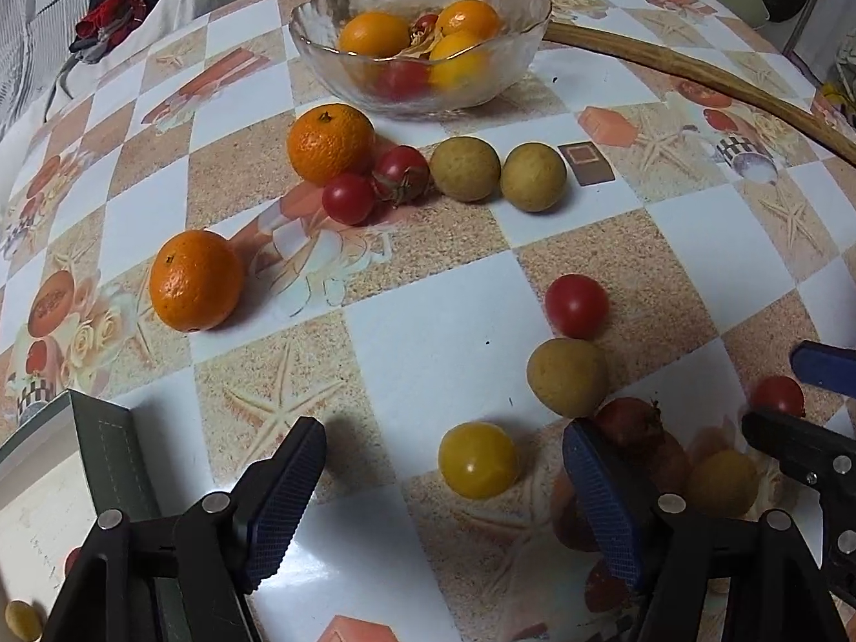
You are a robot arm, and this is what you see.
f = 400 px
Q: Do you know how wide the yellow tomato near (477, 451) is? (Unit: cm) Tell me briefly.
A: About 2cm.
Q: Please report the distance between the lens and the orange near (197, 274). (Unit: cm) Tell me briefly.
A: About 12cm.
